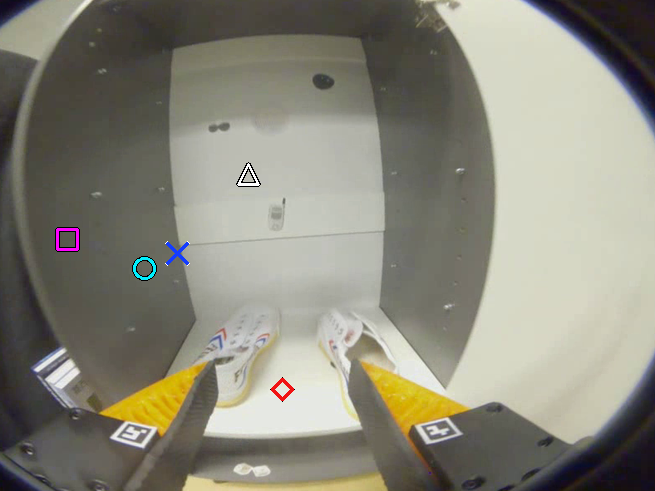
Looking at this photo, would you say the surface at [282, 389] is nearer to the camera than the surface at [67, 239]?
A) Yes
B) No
B
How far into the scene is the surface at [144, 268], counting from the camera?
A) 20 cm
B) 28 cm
B
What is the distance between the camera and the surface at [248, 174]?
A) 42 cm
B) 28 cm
A
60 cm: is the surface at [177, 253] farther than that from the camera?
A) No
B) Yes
A
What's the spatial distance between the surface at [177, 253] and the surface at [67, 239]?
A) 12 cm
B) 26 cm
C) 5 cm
B
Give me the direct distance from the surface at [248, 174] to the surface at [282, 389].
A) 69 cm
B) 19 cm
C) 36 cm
C
